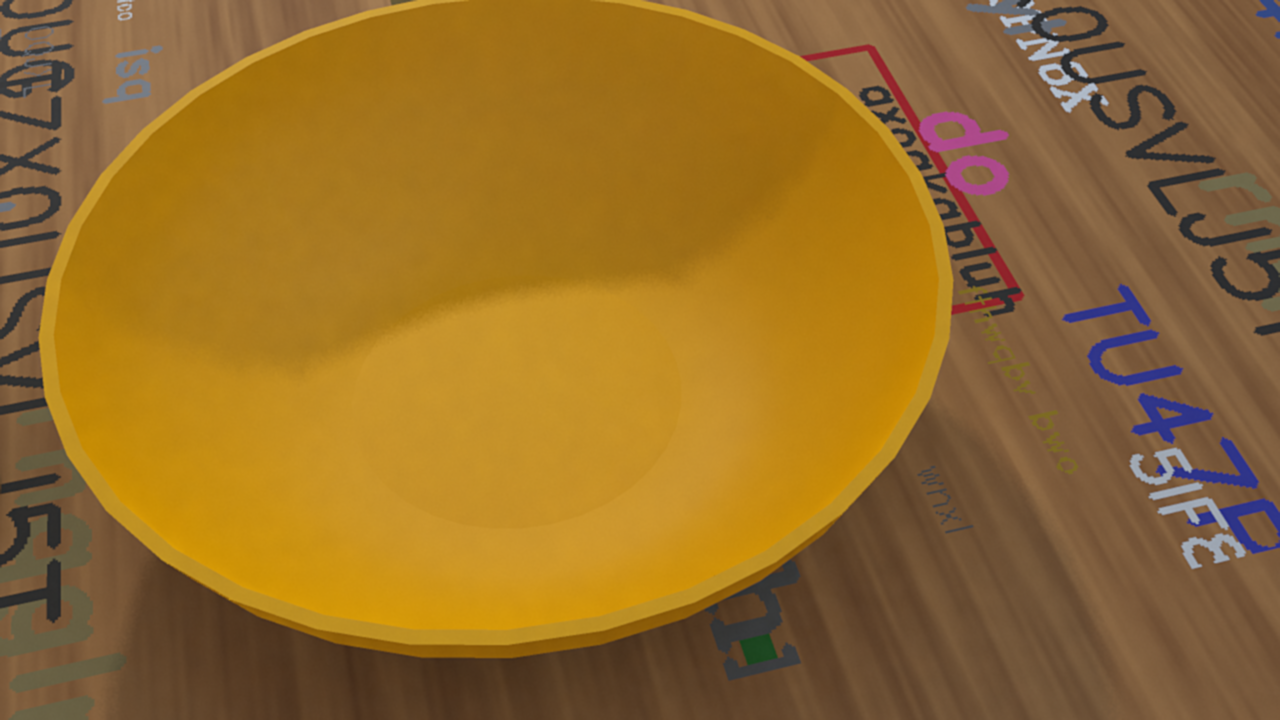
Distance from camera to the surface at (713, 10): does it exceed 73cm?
no

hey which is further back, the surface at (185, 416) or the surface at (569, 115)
the surface at (569, 115)

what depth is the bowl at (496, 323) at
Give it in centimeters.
36.8cm

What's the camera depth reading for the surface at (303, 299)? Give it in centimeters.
36.6cm

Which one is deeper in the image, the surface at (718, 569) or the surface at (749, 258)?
the surface at (749, 258)

